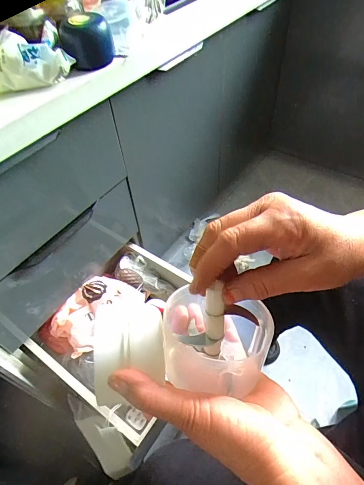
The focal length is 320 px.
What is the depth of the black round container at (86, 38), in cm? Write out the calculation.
Endpoints: (88, 12), (88, 71)
Real span ≈ 10.3 cm
Span in pixels = 71 - 12 = 59 px
Depth = focal length × real span / span in pixels = 320 × 10.3 / 59 = 55.9 cm
